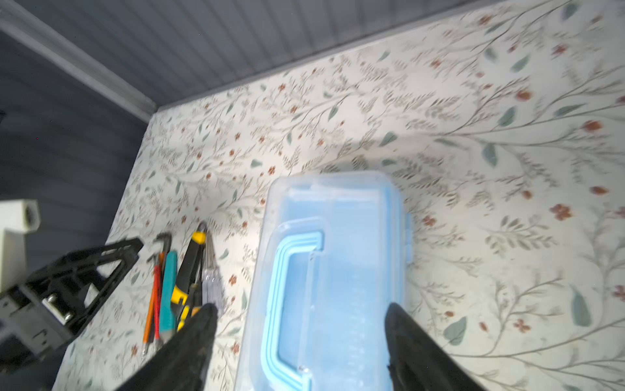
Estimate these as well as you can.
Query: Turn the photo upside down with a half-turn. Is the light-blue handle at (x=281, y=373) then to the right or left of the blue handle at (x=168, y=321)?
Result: left
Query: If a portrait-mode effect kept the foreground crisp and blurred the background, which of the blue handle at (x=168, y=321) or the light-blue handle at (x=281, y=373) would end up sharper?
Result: the light-blue handle
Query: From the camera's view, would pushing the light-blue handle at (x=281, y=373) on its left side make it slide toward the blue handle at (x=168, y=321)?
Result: no
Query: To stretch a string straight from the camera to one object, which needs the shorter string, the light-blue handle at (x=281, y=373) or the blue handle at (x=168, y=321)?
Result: the light-blue handle
